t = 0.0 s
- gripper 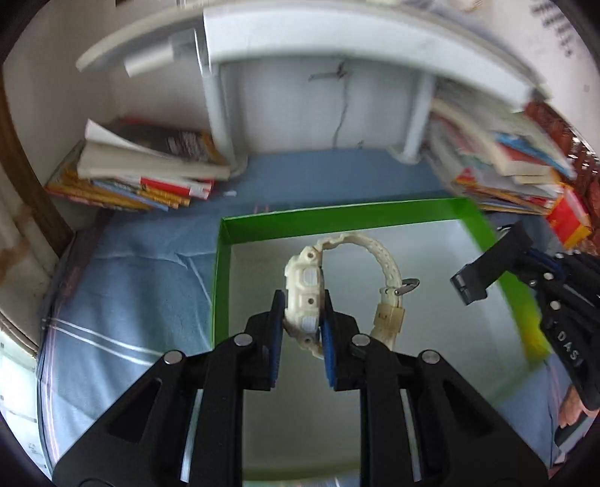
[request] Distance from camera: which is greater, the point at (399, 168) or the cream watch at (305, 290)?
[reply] The point at (399, 168).
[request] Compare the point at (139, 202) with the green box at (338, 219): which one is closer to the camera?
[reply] The green box at (338, 219).
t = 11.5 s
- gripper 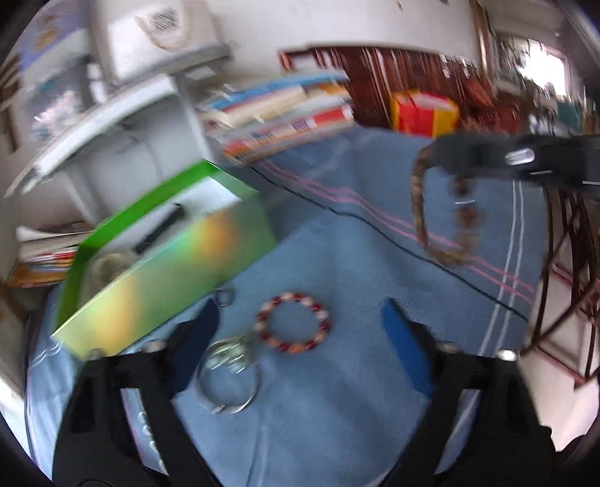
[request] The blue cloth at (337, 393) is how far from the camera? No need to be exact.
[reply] About 129 mm.
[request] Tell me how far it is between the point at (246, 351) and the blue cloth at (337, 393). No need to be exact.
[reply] About 73 mm.
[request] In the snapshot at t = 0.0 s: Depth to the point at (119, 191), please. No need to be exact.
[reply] About 256 mm.
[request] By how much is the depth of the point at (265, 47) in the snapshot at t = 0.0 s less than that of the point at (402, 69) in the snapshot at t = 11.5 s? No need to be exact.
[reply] 770 mm.
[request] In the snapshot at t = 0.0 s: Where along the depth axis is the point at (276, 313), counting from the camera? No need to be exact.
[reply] About 96 mm.
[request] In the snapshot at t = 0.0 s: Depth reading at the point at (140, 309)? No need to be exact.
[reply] About 204 mm.
